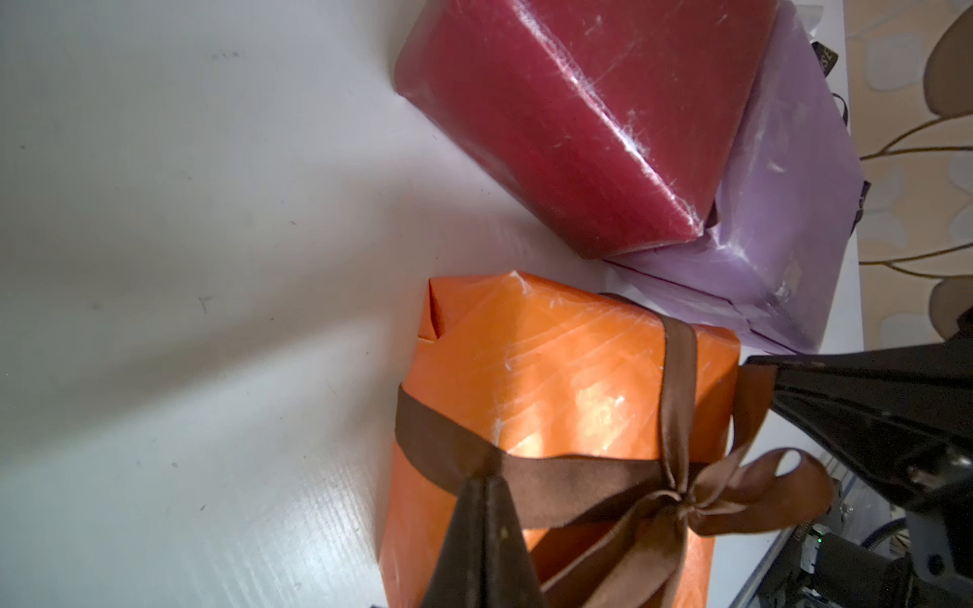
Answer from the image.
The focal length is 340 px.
In the direction the gripper is pointing, how far off is the lilac box at (751, 279)?
[A] 5.5 inches [B] 3.6 inches
Answer: [B] 3.6 inches
Shift the hand to face the orange gift box at (538, 362): how much over and up or down?
[A] 0.7 inches right, then 0.9 inches up [B] 0.7 inches right, then 0.9 inches down
Answer: [A] 0.7 inches right, then 0.9 inches up
What move do the gripper fingers need, in their own frame, to reach the tied brown ribbon bow at (664, 497)?
[A] 2.7 inches right, then 1.3 inches up, then 0.9 inches forward [B] 2.7 inches right, then 1.3 inches down, then 0.9 inches forward [C] 2.7 inches left, then 1.3 inches up, then 0.9 inches forward [D] 2.7 inches left, then 1.3 inches down, then 0.9 inches forward
Answer: [B] 2.7 inches right, then 1.3 inches down, then 0.9 inches forward
Before grasping the lilac box at (751, 279), what lateral and vertical alignment move is needed?
[A] 5.2 inches left, then 0.9 inches up [B] 5.2 inches left, then 0.9 inches down [C] 5.2 inches right, then 0.9 inches up [D] 5.2 inches right, then 0.9 inches down
Answer: [C] 5.2 inches right, then 0.9 inches up
How far is the orange gift box at (538, 362) beyond where the jaws currently end, along the gripper axis?
Answer: 1.1 inches.
